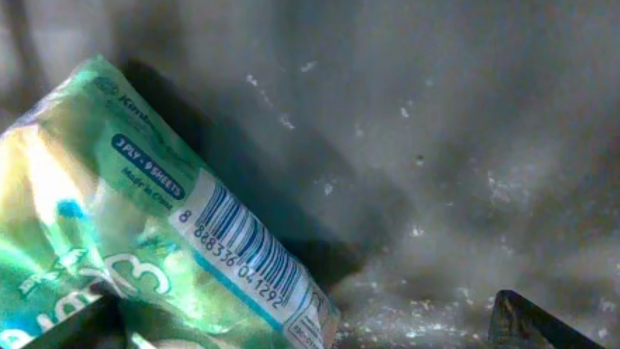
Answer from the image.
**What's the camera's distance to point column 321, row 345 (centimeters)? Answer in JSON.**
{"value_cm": 10.4}

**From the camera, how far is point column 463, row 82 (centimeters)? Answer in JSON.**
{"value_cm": 8.2}

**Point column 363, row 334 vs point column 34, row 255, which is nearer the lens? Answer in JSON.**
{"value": "point column 34, row 255"}

